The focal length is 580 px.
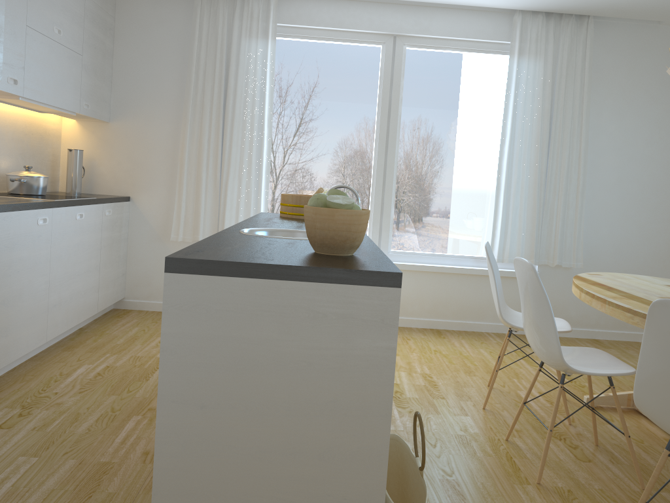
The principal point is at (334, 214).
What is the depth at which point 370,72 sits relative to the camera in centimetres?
493

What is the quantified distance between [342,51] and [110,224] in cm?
235

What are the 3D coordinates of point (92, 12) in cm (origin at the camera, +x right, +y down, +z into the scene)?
(-180, -150, 431)

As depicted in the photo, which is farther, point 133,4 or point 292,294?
point 133,4

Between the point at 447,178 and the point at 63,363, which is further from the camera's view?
the point at 447,178

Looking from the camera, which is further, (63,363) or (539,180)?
(539,180)

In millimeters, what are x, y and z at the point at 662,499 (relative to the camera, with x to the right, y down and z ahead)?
(1312, 1138, 2320)

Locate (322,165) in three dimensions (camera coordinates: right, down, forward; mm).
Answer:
(-109, -424, 4961)

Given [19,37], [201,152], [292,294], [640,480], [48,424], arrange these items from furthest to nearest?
1. [201,152]
2. [19,37]
3. [48,424]
4. [640,480]
5. [292,294]

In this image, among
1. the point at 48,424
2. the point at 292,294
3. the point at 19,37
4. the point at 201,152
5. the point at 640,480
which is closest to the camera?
the point at 292,294

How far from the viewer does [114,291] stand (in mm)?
4612

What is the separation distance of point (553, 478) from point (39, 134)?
4.13 m

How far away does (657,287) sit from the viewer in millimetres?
3197

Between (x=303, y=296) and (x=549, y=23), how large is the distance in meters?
4.22

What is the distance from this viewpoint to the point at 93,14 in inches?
171

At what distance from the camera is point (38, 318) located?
3366 millimetres

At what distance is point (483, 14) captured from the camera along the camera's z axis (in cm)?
484

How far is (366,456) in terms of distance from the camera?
1.50 meters

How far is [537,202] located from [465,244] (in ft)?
2.28

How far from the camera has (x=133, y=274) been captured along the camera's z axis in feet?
16.0

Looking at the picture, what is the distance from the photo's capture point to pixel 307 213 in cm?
174

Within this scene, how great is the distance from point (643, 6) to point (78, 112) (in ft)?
14.2

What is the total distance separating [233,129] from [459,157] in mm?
1934
